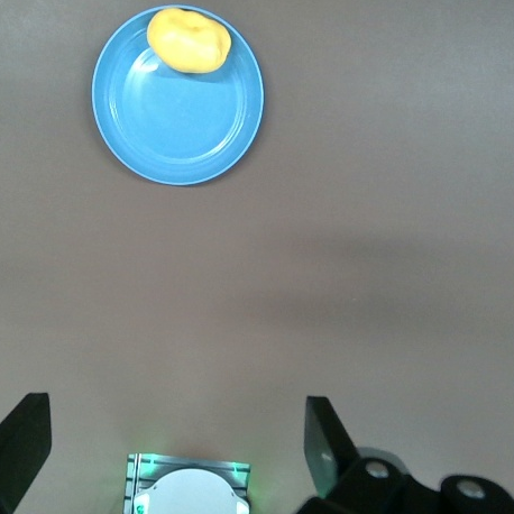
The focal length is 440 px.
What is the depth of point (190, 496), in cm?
63.9
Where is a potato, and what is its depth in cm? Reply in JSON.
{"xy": [187, 38], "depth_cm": 45.6}
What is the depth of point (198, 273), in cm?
59.3
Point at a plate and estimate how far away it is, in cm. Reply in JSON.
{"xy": [180, 115], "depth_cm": 52.6}
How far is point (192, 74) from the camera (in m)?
0.513
